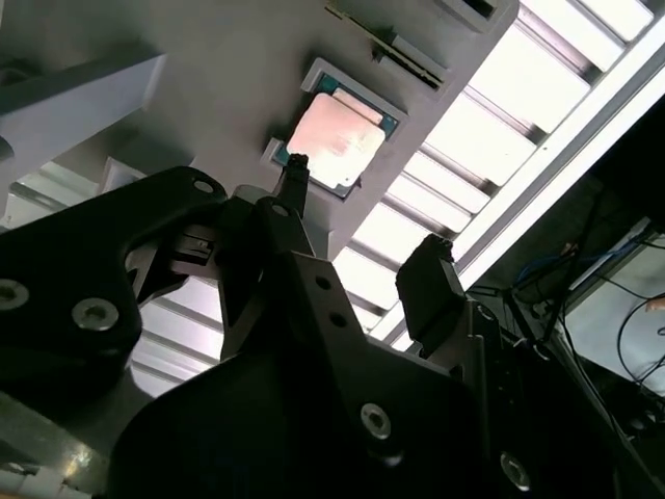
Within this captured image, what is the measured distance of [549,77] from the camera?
8.70 inches

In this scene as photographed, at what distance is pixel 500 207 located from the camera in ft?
0.866

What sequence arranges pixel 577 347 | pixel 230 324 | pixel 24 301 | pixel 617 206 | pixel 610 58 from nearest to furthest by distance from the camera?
pixel 24 301 < pixel 230 324 < pixel 610 58 < pixel 617 206 < pixel 577 347

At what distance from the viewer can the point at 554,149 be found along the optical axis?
0.242 metres

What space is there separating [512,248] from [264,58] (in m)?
1.236

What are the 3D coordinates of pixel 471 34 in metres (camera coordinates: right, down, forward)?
(0.070, -0.106, 0.203)

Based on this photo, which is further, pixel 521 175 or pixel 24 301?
pixel 521 175

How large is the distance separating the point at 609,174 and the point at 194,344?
3.801ft

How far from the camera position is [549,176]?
25.1cm

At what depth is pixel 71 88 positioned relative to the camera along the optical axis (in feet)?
0.468

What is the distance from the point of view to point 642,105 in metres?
0.227

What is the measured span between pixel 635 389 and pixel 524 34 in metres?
1.796

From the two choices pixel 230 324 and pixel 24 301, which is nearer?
pixel 24 301

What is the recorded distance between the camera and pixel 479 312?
11.8 centimetres

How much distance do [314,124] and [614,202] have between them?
1266 millimetres

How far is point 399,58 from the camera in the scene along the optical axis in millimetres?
192

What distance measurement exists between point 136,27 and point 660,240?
1300 mm

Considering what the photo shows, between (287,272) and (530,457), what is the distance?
56 mm

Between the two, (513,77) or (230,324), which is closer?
(230,324)

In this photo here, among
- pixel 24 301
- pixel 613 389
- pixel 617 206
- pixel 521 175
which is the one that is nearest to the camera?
pixel 24 301

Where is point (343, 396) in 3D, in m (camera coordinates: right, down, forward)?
(0.002, 0.023, 0.063)

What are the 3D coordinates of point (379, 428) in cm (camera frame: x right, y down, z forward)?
(0.8, 2.8, 6.3)

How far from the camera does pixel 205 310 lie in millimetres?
315
